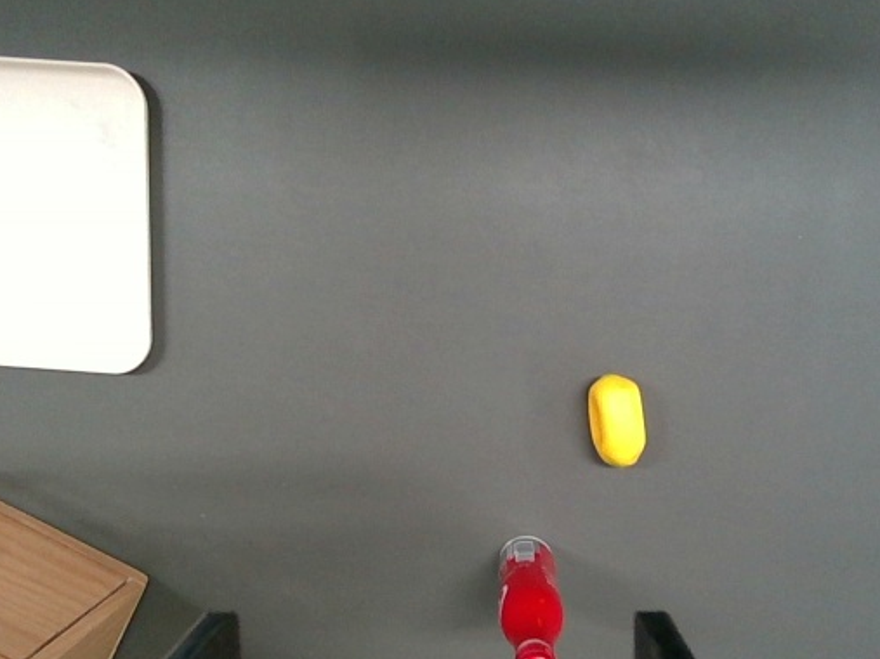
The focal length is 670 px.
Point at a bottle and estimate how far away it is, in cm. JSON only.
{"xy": [530, 607], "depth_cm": 51.7}
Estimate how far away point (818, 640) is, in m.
0.656
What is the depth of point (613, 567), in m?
0.647
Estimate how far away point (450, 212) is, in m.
0.589
